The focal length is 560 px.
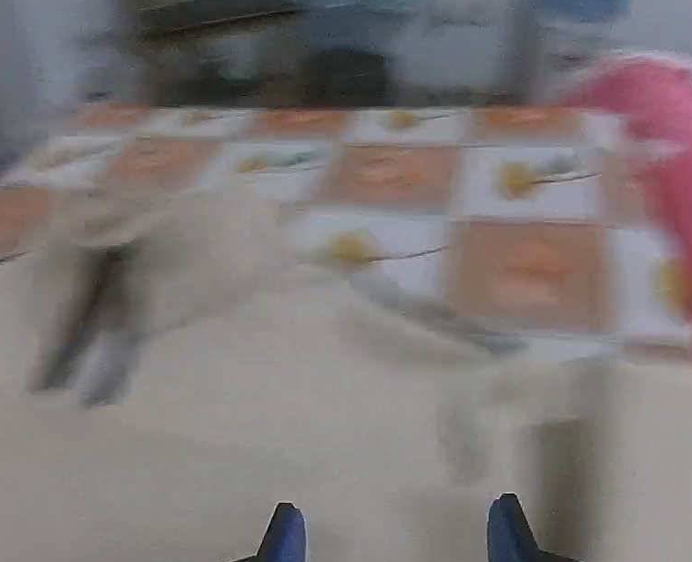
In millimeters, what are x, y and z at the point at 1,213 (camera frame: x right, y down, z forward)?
(-282, -67, 397)

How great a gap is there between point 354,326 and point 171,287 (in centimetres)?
9.3

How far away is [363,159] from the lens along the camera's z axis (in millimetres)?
427

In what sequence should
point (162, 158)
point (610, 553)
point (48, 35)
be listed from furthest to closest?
point (48, 35) > point (162, 158) > point (610, 553)

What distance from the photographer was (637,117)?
1.475ft

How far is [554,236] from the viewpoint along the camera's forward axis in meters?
0.33

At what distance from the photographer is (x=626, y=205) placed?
13.71 inches

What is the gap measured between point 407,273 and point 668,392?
0.550 ft

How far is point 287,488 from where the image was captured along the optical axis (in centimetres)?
20.5

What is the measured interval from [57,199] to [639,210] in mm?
434

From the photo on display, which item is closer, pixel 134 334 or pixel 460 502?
pixel 460 502

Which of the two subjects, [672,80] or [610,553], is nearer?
[610,553]

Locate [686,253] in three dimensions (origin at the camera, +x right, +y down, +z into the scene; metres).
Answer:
(0.214, -0.025, 0.311)

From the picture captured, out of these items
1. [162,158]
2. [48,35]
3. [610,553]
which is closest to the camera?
[610,553]

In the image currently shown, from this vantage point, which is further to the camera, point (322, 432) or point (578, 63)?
point (578, 63)

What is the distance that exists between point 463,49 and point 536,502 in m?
1.84

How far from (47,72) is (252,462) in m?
1.73

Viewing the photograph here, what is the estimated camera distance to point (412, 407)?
23.6 cm

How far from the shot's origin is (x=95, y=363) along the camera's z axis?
0.859 feet

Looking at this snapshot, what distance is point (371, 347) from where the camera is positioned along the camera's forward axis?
0.26 metres

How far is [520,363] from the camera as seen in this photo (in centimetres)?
24.8

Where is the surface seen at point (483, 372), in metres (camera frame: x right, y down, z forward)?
(0.062, 0.041, 0.245)

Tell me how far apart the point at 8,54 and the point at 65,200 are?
144.6 centimetres
